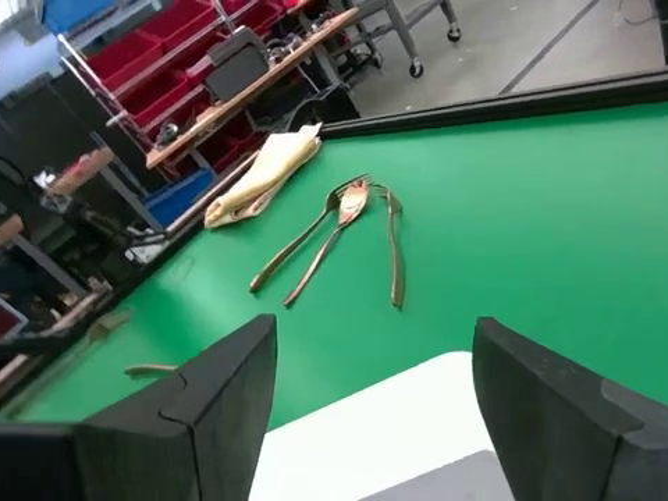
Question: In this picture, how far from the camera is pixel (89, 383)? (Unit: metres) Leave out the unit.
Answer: 0.5

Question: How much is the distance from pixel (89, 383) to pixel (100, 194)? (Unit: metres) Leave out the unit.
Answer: 3.0

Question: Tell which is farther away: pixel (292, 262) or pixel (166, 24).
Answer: pixel (166, 24)

